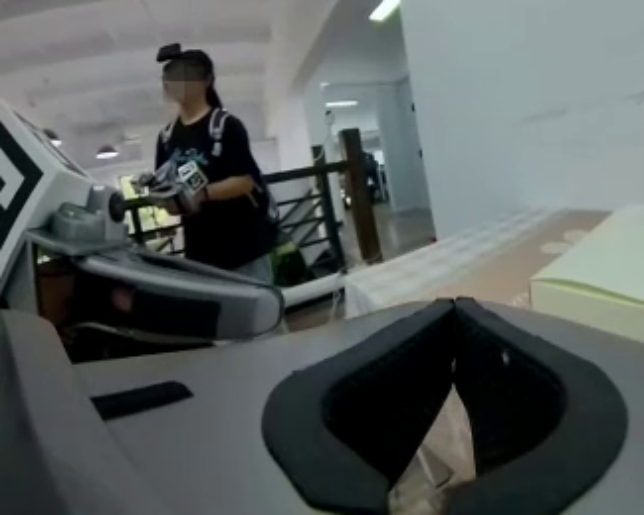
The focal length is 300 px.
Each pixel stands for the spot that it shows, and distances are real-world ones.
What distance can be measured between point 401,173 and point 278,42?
299.9cm

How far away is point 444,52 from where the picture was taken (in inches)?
35.36

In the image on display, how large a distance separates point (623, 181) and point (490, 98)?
1.706 ft

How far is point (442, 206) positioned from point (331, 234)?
56.31 inches

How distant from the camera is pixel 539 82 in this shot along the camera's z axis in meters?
0.567

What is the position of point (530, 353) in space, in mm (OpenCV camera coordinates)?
(45, 26, 61)

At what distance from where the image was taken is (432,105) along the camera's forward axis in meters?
1.091

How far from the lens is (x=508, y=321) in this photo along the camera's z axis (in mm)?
78

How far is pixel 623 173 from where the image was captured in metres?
0.443

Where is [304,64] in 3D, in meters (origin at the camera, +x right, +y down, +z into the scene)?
(-0.338, -2.054, 2.974)

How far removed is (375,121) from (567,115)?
15.859 feet

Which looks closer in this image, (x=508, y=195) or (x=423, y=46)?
(x=508, y=195)

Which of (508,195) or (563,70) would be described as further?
(508,195)

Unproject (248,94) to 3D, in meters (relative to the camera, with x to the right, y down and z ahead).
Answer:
(-1.637, -3.037, 5.610)

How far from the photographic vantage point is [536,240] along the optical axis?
55.0 cm

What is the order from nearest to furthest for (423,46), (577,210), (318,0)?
(577,210), (423,46), (318,0)

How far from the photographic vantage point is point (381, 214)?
5.246 metres

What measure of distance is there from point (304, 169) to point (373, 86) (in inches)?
128.11

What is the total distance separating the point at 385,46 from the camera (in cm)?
406.3

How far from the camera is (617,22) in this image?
291mm

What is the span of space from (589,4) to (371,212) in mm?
2253

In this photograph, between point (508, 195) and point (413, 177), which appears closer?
point (508, 195)

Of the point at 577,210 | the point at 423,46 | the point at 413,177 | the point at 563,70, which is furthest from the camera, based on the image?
the point at 413,177
